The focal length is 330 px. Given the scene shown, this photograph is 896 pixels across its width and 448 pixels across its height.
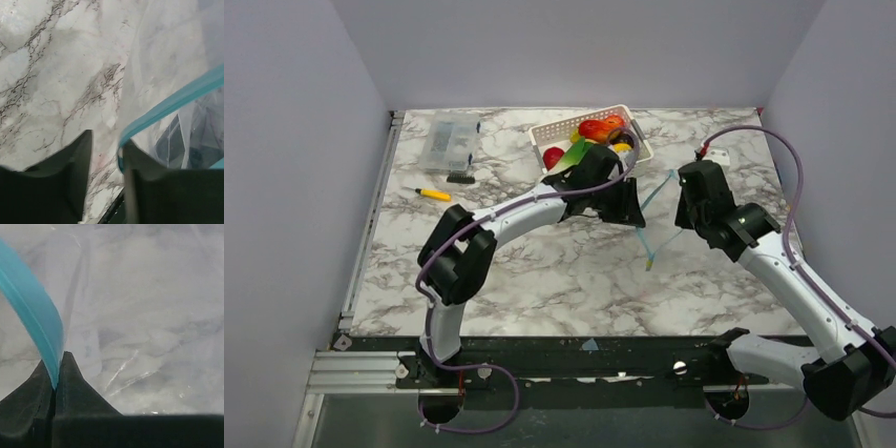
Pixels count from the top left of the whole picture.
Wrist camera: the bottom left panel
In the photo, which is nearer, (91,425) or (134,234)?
(91,425)

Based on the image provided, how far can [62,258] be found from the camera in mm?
330

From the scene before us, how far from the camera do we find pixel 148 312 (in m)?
0.343

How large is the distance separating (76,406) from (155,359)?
0.875ft

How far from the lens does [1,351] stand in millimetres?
330

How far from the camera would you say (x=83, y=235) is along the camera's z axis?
13.04 inches

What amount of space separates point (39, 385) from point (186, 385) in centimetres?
27.1

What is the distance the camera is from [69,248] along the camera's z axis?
33.1 centimetres

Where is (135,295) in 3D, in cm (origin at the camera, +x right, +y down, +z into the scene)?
(2.3, -4.2, 34.1)

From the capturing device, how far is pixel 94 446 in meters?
0.033

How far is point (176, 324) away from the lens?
1.139 feet

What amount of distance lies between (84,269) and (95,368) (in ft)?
0.335

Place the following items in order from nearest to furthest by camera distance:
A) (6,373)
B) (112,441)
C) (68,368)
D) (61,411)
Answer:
(112,441) < (61,411) < (68,368) < (6,373)

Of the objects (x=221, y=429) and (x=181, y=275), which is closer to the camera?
(x=221, y=429)

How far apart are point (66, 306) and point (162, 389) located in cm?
13.1

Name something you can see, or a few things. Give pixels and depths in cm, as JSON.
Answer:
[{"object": "zip-top bag", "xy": [171, 264], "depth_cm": 34.3}]

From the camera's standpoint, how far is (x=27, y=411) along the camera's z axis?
0.081m

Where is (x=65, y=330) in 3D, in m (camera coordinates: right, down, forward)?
(-0.048, -0.006, 0.334)
